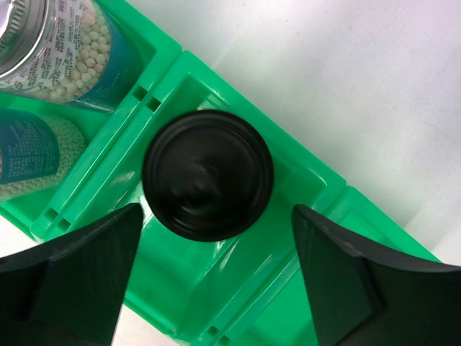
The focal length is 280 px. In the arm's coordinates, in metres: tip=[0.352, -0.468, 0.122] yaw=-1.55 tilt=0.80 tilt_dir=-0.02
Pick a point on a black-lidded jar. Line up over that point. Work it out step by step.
Black-lidded jar: pixel (207, 175)
Spot straight below the gripper: (217, 209)
Error right in the picture: about -0.005 m
Error up in the picture: about 0.020 m
Picture right, in the arm's axes = (cos(yaw), sin(yaw)) = (cos(-1.55), sin(-1.55)) = (0.021, -1.000)
Picture up, in the arm's axes = (-sin(yaw), cos(yaw)) = (1.000, 0.021)
Move = error right * picture right + error up * picture up = -0.005 * (0.021, -1.000) + 0.020 * (1.000, 0.021) = (0.020, 0.005) m
Goal = tip + move = (0.352, -0.468) + (0.020, 0.005) = (0.372, -0.463) m
Length of the move = sqrt(0.020^2 + 0.005^2) = 0.021 m
Lined up before the move (within 0.02 m)? 0.021 >= 0.02, so no
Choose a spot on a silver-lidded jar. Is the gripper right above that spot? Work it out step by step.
Silver-lidded jar: pixel (43, 43)
Spot straight below the gripper: (217, 209)
Error right in the picture: about -0.062 m
Error up in the picture: about 0.068 m
Picture right, in the arm's axes = (cos(yaw), sin(yaw)) = (cos(-1.55), sin(-1.55)) = (0.021, -1.000)
Picture up, in the arm's axes = (-sin(yaw), cos(yaw)) = (1.000, 0.021)
Move = error right * picture right + error up * picture up = -0.062 * (0.021, -1.000) + 0.068 * (1.000, 0.021) = (0.067, 0.063) m
Goal = tip + move = (0.352, -0.468) + (0.067, 0.063) = (0.419, -0.405) m
Length of the move = sqrt(0.067^2 + 0.063^2) = 0.092 m
Lined up (within 0.02 m)? 0.092 >= 0.02, so no
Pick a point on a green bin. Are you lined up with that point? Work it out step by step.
Green bin: pixel (238, 289)
Spot straight below the gripper: (217, 209)
Error right in the picture: about 0.013 m
Error up in the picture: about -0.052 m
Picture right, in the arm's axes = (cos(yaw), sin(yaw)) = (cos(-1.55), sin(-1.55)) = (0.021, -1.000)
Picture up, in the arm's axes = (-sin(yaw), cos(yaw)) = (1.000, 0.021)
Move = error right * picture right + error up * picture up = 0.013 * (0.021, -1.000) + (-0.052) * (1.000, 0.021) = (-0.052, -0.014) m
Goal = tip + move = (0.352, -0.468) + (-0.052, -0.014) = (0.300, -0.482) m
Length of the move = sqrt((-0.052)^2 + (-0.014)^2) = 0.054 m
Lined up (within 0.02 m)? 0.054 >= 0.02, so no
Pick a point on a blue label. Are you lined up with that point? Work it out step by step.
Blue label: pixel (25, 154)
Spot straight below the gripper: (217, 209)
Error right in the picture: about -0.111 m
Error up in the picture: about 0.028 m
Picture right, in the arm's axes = (cos(yaw), sin(yaw)) = (cos(-1.55), sin(-1.55)) = (0.021, -1.000)
Picture up, in the arm's axes = (-sin(yaw), cos(yaw)) = (1.000, 0.021)
Move = error right * picture right + error up * picture up = -0.111 * (0.021, -1.000) + 0.028 * (1.000, 0.021) = (0.026, 0.112) m
Goal = tip + move = (0.352, -0.468) + (0.026, 0.112) = (0.378, -0.356) m
Length of the move = sqrt(0.026^2 + 0.112^2) = 0.115 m
Lined up (within 0.02 m)? 0.115 >= 0.02, so no
